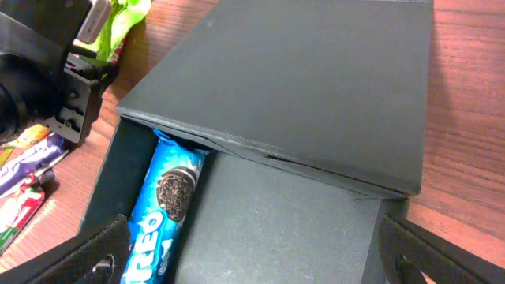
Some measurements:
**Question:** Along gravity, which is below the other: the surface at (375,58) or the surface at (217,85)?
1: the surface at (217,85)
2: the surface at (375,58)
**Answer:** 2

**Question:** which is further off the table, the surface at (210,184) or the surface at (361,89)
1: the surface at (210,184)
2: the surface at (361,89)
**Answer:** 2

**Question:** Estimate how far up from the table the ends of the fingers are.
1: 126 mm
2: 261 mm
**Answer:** 1

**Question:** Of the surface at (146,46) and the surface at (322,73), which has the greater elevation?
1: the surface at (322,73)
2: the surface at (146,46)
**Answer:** 1

